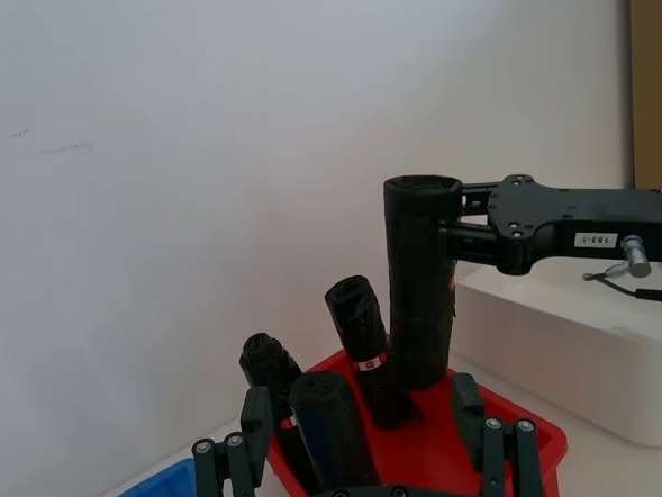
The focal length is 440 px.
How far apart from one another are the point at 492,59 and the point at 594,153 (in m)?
0.287

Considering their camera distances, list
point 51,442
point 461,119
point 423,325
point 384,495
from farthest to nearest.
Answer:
1. point 461,119
2. point 51,442
3. point 423,325
4. point 384,495

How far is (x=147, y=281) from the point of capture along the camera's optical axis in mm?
465

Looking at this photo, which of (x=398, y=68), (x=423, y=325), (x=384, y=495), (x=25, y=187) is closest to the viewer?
(x=384, y=495)

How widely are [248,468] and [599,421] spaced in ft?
1.125

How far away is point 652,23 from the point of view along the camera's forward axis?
677 millimetres

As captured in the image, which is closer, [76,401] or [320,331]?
[76,401]

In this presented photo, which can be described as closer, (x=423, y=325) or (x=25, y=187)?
(x=423, y=325)

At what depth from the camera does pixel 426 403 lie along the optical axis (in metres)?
0.427

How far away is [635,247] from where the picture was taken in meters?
0.229

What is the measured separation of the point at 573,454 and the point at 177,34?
0.531 metres

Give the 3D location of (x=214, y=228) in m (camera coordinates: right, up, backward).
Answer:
(-0.128, 0.022, -0.489)

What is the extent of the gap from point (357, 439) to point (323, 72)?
0.405 m

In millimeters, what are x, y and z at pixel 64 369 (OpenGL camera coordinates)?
(-261, -119, -438)

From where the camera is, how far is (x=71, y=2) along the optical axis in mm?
401

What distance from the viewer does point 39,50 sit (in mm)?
396

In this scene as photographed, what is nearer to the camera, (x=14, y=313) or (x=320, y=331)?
(x=14, y=313)

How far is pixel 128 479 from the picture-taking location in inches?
19.05

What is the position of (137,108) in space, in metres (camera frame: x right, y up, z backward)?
(-0.190, 0.137, -0.438)

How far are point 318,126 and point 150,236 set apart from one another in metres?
0.227

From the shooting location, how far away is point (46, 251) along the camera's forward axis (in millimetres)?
418

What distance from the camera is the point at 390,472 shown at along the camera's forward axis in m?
0.397

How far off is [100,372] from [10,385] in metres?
0.074
